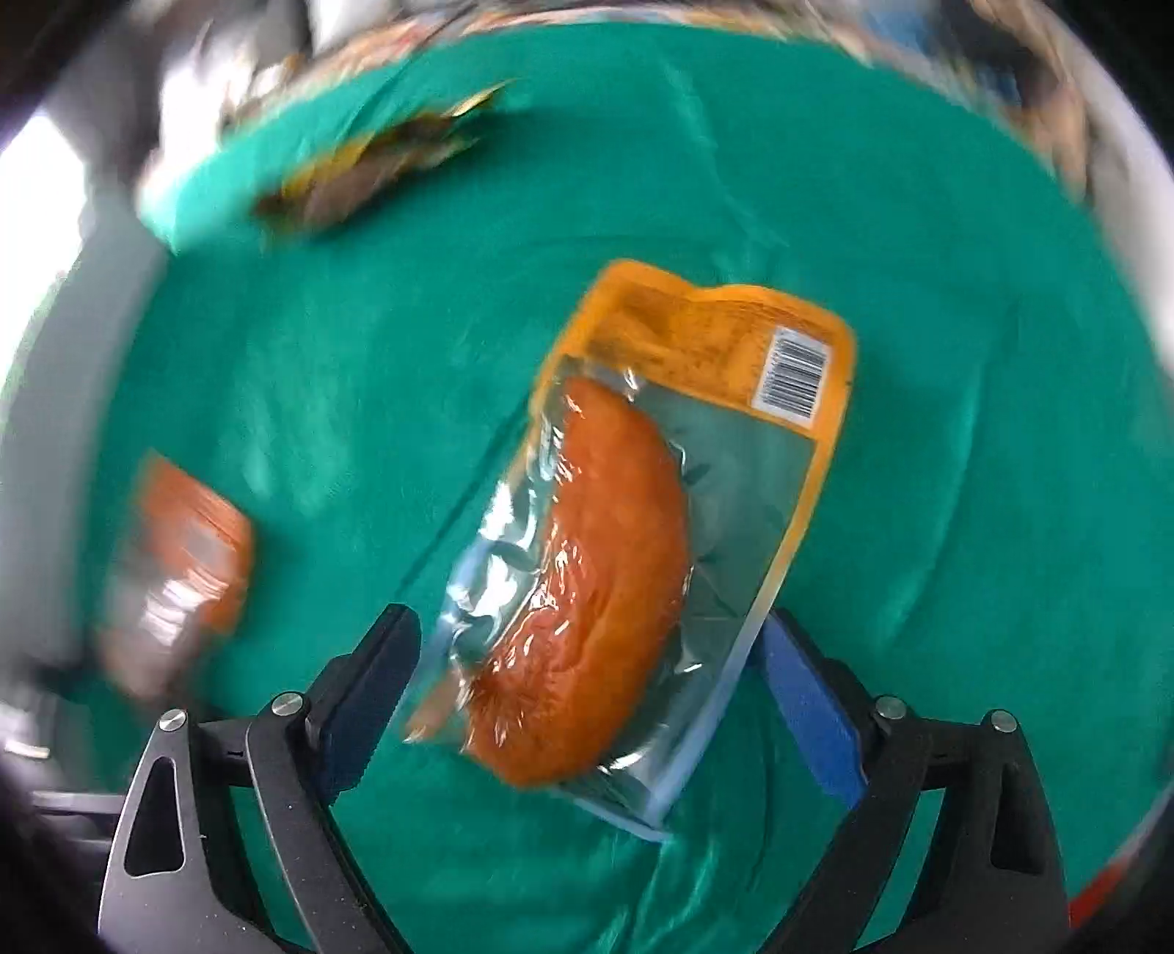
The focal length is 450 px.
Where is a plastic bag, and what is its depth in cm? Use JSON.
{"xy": [617, 581], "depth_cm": 9.5}
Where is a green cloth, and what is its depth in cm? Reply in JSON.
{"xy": [789, 140], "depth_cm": 16.4}
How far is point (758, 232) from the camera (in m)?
0.146
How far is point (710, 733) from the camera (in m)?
0.096
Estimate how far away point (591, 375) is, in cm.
12.3
